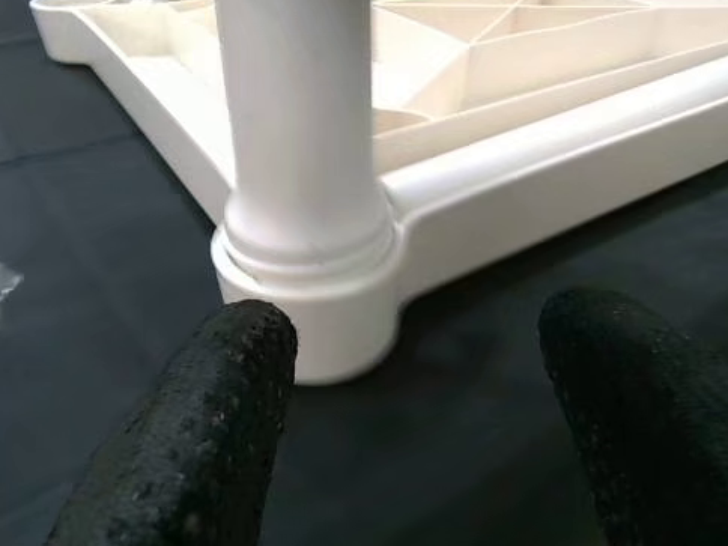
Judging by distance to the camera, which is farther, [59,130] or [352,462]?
[59,130]

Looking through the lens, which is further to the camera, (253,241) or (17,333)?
(17,333)

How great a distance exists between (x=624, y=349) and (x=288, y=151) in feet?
0.300

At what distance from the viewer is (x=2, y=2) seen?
518 mm

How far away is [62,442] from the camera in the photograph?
173 millimetres

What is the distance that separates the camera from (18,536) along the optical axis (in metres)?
0.153

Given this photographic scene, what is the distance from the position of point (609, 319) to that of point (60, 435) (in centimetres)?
15.5

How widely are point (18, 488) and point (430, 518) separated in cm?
10.8

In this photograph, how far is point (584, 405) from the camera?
0.084m

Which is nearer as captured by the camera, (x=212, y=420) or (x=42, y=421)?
(x=212, y=420)

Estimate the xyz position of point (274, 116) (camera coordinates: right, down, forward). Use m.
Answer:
(-0.020, -0.035, 0.139)

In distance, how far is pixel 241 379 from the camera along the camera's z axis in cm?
7.5

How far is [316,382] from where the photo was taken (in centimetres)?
18.7

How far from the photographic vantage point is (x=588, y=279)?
0.739 feet

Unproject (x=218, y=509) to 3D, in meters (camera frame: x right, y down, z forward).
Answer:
(-0.015, 0.024, 0.062)

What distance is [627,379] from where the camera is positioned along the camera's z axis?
0.243ft

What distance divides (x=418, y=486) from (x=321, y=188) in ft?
0.269
